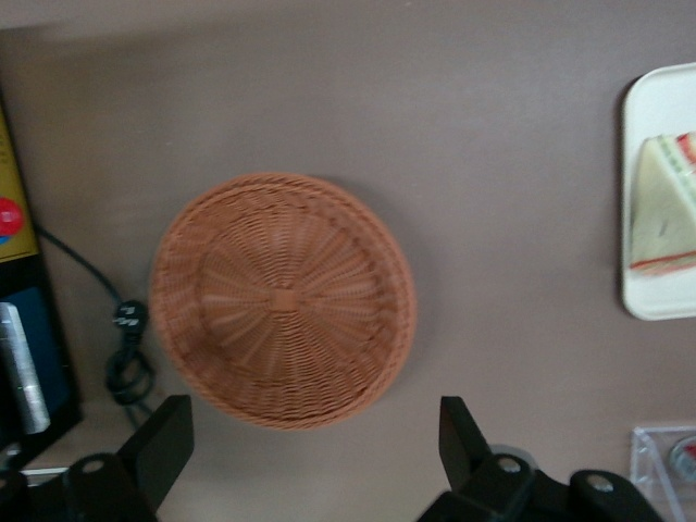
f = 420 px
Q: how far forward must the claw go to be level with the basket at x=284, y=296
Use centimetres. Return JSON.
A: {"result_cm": 33.1}
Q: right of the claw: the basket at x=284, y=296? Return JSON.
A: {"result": false}
